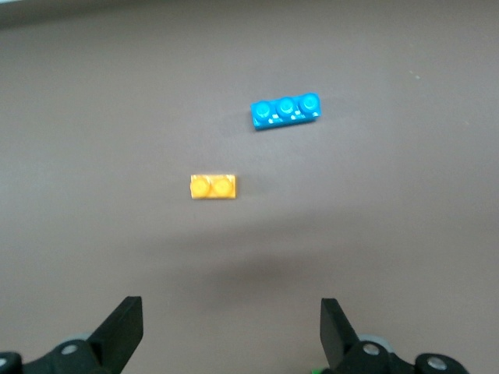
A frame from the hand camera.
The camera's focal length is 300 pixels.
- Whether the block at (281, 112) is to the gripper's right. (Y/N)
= Y
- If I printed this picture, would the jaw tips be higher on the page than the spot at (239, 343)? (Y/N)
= Y
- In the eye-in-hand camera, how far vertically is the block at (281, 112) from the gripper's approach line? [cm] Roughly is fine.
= 14 up
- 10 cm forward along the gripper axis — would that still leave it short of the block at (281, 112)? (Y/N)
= Y
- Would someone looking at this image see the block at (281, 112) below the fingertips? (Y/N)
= N
